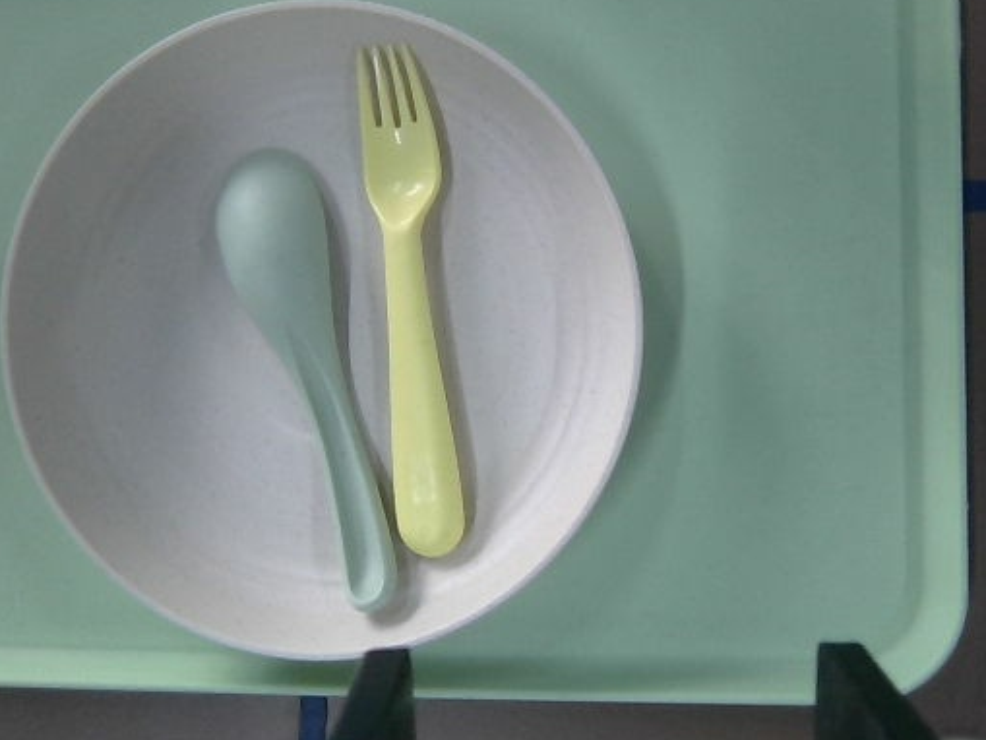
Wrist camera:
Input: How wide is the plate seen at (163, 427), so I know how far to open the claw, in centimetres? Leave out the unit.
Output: 19.5
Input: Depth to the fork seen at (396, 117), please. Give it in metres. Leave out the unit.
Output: 0.287
